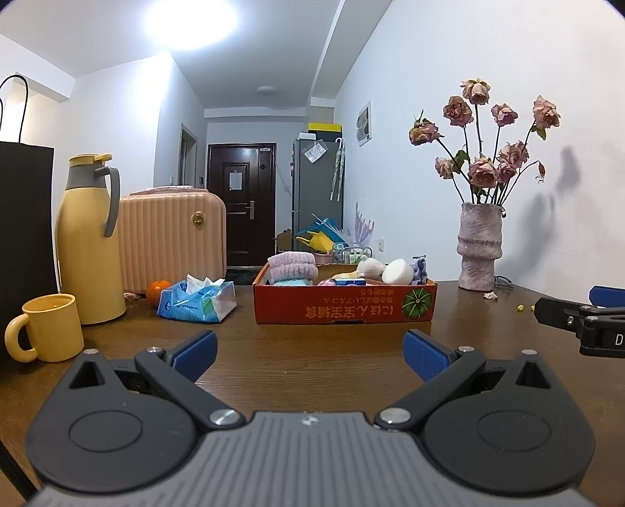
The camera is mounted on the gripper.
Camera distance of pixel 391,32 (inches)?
61.7 inches
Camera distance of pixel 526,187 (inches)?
28.5 inches
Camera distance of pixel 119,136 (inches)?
92.5 inches
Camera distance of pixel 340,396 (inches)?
11.4 inches
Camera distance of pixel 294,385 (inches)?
12.2 inches
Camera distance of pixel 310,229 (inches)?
121.2 inches
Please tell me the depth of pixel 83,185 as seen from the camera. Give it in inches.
15.5 inches
